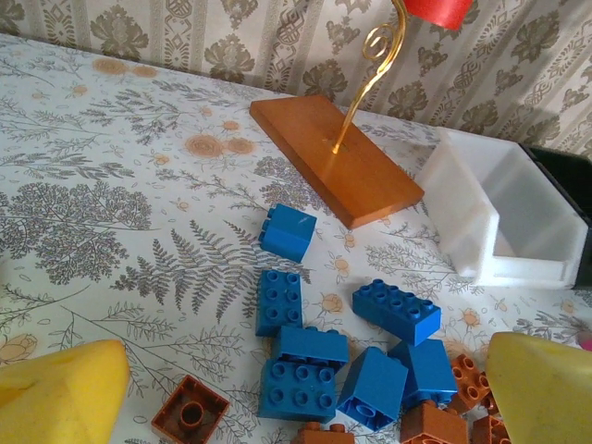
Sideways distance, fingertips to the orange-brown lego located at (430, 425), in cm? Round it.
8 cm right
What's the fingertip-to-target distance if the target is the orange lego located at (472, 383), in cm? Round it.
23 cm
Figure out whether the white bin located at (511, 231) lies left or right of the hand.
right
Distance from the jaw tips to the white bin located at (511, 231) along the approach axis, in cm? Round it.
30 cm
